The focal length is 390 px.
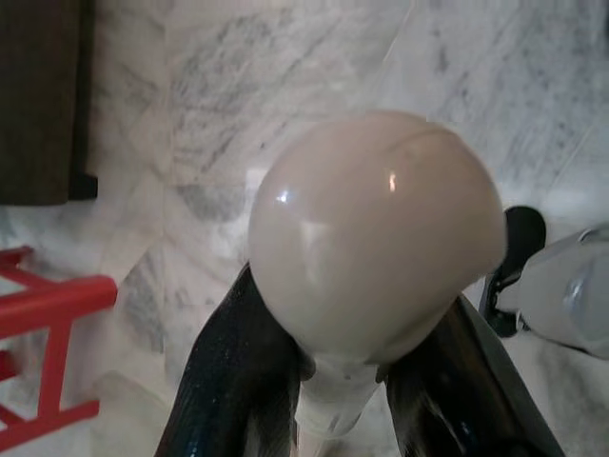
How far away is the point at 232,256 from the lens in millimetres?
766

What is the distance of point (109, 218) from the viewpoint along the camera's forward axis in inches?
34.73

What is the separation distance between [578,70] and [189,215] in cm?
70.0

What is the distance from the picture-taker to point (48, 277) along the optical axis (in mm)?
963

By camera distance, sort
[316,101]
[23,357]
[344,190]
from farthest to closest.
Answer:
[23,357]
[316,101]
[344,190]

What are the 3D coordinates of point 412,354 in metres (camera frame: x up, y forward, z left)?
(-0.023, 0.070, -0.019)

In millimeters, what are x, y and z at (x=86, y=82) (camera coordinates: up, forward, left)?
(335, 888, 506)

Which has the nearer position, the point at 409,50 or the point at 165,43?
the point at 409,50

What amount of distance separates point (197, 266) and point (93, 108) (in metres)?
0.451

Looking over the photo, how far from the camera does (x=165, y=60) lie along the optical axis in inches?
32.31

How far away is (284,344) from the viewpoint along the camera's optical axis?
0.214ft

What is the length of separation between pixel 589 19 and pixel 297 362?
0.674 m

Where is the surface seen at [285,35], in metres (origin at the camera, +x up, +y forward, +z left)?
(0.349, 0.700, 0.036)

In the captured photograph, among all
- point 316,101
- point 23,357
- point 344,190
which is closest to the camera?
point 344,190

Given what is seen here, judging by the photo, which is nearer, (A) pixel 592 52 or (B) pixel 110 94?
(A) pixel 592 52

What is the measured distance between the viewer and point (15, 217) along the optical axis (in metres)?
1.000

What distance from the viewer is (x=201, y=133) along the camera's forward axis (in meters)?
0.784

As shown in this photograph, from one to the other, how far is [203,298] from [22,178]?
45.7 centimetres

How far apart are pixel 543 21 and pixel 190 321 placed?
2.666ft

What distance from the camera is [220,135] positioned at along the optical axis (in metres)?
0.764

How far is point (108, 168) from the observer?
0.880 meters

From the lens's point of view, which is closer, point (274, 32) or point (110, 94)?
point (274, 32)

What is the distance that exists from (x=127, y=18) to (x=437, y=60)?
688mm
